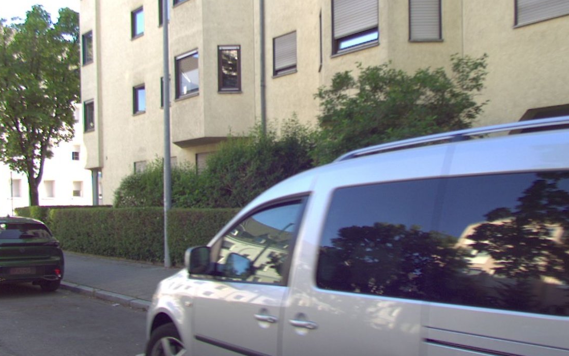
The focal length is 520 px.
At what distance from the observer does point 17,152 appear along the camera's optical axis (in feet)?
75.8

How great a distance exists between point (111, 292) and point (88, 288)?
0.75 meters

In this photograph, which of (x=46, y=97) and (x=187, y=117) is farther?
(x=46, y=97)

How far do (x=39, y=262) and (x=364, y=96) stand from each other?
644 cm

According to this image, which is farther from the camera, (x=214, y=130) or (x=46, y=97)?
(x=46, y=97)

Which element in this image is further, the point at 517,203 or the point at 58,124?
the point at 58,124

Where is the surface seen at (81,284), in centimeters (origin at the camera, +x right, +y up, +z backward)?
(-412, -208, -1027)

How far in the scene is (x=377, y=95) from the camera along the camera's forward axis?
903cm

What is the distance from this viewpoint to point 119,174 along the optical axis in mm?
19754

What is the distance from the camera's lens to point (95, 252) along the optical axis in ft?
46.9

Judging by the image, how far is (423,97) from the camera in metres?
8.02

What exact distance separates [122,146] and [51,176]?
1009 inches

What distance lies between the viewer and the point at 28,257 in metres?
9.01

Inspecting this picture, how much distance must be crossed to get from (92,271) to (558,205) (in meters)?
11.6

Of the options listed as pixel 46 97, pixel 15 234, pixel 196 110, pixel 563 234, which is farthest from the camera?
pixel 46 97

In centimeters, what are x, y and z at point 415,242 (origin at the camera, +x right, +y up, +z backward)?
(67, -32, -265)

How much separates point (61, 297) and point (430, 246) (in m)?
8.62

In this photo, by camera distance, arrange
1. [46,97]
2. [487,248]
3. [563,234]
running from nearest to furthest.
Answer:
[563,234], [487,248], [46,97]

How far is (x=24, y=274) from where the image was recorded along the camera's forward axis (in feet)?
29.2

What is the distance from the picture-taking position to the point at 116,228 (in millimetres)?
13290

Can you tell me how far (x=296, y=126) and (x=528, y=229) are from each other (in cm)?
962

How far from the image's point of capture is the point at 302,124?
1307 cm

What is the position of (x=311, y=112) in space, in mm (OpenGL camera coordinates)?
(653, 1589, -12937)
